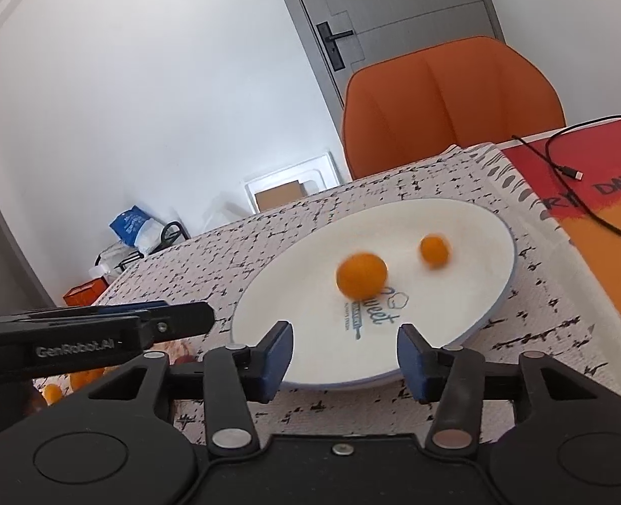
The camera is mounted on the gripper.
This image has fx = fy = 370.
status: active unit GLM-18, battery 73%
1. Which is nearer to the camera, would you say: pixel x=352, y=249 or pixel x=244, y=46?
Pixel x=352, y=249
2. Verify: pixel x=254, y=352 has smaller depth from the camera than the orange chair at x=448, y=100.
Yep
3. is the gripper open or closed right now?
the gripper is open, with a wide gap between its two fingers.
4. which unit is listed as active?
the active unit is GLM-18.
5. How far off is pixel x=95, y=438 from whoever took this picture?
Approximately 2.1 in
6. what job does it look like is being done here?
it looks like round orange fruit-like items are being moved onto or off a dish.
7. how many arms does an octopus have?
an octopus has eight arms.
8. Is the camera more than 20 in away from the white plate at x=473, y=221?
Nope
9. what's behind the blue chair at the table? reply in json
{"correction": "the chair is orange, not blue", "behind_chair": "a grey door with a dark handle"}
